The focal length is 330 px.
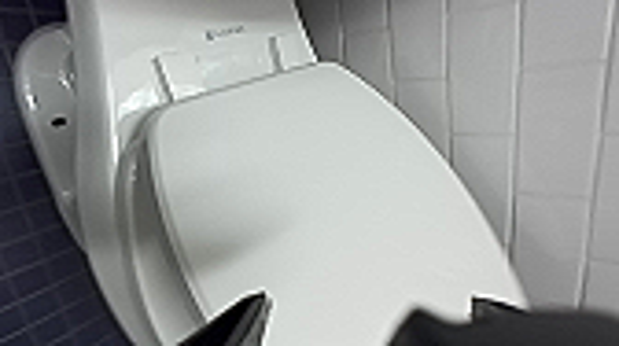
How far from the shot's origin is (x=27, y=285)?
541 mm

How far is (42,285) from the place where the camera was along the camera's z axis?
1.825 feet

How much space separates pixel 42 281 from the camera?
0.56 metres
